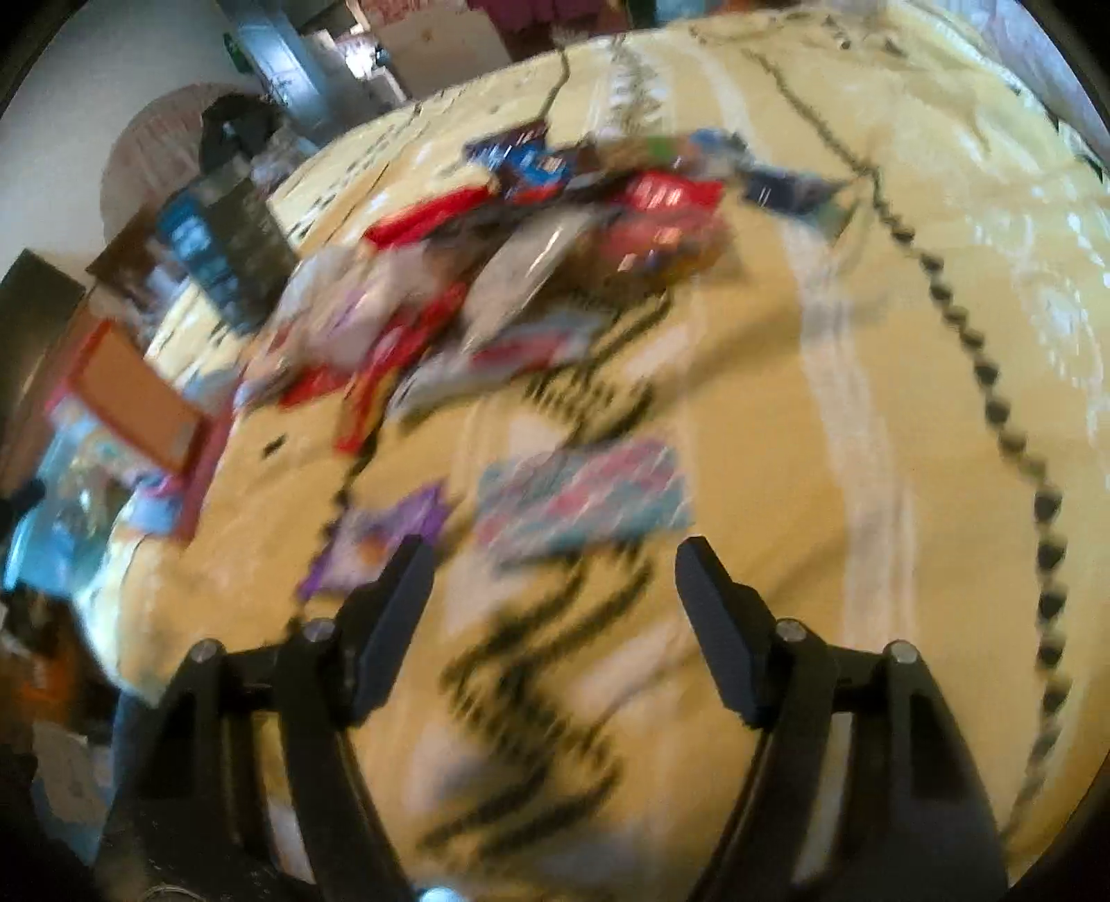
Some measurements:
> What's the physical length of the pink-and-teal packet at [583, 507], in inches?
Somewhere around 3.2 in.
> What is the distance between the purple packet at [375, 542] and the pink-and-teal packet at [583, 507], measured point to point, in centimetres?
That's roughly 8.9 cm.
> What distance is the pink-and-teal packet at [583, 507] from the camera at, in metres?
The camera is 0.151 m from the pink-and-teal packet at [583, 507].
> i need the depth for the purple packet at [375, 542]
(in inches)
Depth: 6.6 in.
